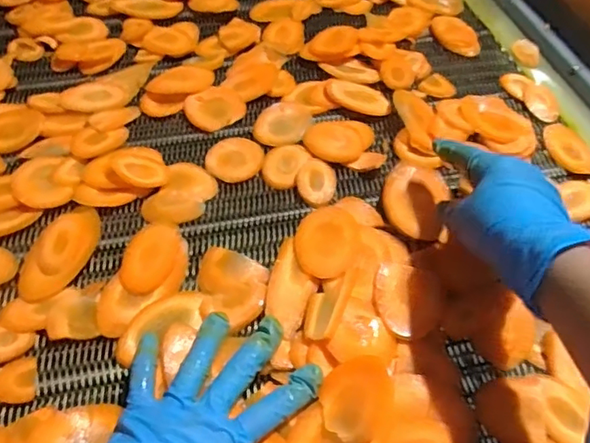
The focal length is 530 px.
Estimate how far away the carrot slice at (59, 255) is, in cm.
43.3
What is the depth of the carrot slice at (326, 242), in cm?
44.2
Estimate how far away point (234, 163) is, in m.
0.50
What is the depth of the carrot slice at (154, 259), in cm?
43.3
